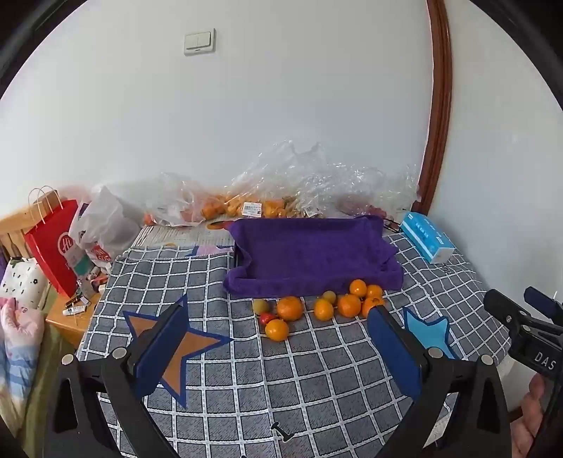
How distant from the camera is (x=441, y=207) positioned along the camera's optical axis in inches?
24.47

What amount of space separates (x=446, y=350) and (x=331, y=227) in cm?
39.0

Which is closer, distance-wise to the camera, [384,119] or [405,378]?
[405,378]

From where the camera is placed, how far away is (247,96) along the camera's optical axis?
48.3cm

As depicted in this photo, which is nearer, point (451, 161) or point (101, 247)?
point (101, 247)

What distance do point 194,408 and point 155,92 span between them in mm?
717

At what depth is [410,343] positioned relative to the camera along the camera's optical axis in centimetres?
6.8

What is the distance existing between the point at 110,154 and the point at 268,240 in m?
0.588

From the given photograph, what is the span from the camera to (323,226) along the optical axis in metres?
0.528

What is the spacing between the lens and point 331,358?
27.0 cm

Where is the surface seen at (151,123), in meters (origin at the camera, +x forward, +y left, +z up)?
(0.477, 0.367, 0.352)

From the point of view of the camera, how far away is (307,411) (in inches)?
8.22

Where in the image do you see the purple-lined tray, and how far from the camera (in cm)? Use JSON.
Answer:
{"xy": [309, 254], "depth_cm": 46.1}

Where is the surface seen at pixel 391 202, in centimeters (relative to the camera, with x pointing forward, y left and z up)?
(61.6, -36.5, 13.7)

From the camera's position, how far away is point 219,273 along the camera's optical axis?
395 millimetres

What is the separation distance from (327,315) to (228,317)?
0.513ft

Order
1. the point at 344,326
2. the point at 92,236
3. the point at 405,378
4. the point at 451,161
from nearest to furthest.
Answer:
the point at 405,378 → the point at 344,326 → the point at 92,236 → the point at 451,161

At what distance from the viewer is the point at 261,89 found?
47.6 cm
